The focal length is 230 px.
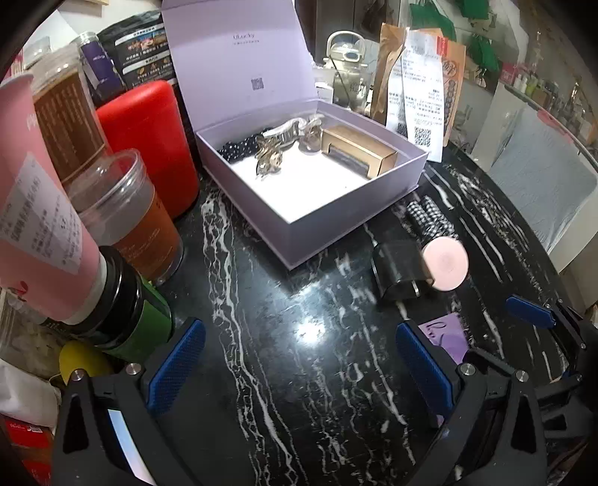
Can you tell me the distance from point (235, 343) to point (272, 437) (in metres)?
0.081

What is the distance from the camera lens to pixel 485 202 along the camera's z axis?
28.5 centimetres

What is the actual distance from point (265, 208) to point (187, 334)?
0.121m

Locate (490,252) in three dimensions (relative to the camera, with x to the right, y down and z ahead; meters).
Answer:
(0.254, 0.000, 0.223)

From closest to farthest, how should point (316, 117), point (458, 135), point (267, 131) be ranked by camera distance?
1. point (267, 131)
2. point (316, 117)
3. point (458, 135)

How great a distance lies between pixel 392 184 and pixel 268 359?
211mm

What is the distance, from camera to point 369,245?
22.7 cm

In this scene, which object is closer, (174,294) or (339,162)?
(174,294)

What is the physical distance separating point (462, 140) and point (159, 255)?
213.1 centimetres

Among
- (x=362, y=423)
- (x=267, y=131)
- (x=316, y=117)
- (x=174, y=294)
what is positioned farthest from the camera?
(x=316, y=117)

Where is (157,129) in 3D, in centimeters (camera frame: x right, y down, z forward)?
(-13.2, -11.7, 16.3)

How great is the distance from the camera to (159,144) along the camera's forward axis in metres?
0.174

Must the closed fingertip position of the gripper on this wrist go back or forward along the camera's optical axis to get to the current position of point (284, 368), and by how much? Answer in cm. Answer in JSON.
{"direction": "forward", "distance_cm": 2.8}

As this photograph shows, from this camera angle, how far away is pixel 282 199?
25.9cm

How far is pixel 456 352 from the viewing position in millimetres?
144

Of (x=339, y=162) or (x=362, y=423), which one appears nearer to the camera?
(x=362, y=423)

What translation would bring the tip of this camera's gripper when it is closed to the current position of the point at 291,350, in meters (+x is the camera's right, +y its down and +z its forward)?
(-0.005, 0.041, 0.036)

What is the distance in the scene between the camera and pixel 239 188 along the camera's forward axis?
8.45 inches

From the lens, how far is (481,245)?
0.755 ft

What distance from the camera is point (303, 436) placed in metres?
0.127

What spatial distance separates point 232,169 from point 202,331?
0.157m

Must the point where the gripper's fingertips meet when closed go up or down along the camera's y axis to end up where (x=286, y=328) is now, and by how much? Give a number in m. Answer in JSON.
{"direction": "down", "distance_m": 0.026}

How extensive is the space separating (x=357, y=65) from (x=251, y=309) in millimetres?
553

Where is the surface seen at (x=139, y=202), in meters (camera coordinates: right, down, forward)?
(-0.119, -0.038, 0.139)

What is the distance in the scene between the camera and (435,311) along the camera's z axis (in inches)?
7.21

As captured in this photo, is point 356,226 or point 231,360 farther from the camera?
point 356,226

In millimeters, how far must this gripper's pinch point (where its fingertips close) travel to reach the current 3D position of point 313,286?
71
